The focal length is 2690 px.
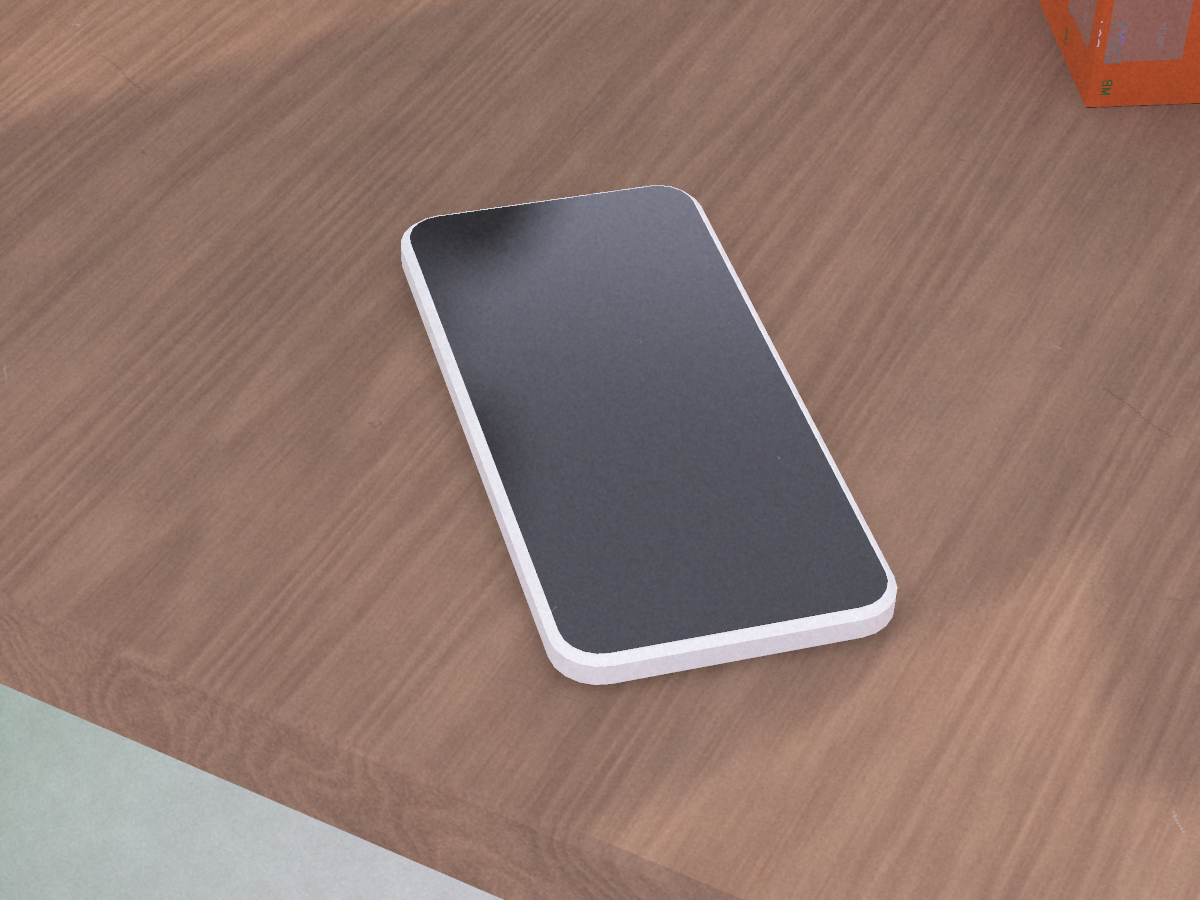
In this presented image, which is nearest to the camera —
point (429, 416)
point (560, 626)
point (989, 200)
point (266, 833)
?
point (560, 626)

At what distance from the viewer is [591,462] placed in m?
0.555

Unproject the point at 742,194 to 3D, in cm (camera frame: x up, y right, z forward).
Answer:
(6.1, 3.4, 64.1)

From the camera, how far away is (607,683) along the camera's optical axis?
0.517 m

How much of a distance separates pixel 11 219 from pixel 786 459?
19.6 centimetres

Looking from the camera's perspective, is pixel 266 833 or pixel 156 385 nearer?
pixel 156 385

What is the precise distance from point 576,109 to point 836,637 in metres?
0.192

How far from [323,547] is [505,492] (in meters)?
0.039

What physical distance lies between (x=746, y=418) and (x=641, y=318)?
0.039 meters

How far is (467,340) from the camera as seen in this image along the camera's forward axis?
0.583 metres

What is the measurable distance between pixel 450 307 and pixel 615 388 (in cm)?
4.5

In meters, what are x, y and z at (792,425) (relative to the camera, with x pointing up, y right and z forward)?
(0.005, 0.041, 0.566)

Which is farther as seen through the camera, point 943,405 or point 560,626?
point 943,405

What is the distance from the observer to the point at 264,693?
0.514 metres

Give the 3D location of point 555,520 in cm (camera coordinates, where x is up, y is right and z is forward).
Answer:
(-1.4, -0.9, 54.1)

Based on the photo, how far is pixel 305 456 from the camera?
0.566 m

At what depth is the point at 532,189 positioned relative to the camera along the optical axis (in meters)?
0.640

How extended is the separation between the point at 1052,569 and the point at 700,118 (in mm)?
172

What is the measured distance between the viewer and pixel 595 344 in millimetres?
584

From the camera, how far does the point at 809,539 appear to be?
540mm

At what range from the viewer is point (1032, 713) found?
20.36 inches

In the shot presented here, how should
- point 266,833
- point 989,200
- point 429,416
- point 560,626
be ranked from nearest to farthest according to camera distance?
point 560,626 < point 429,416 < point 989,200 < point 266,833
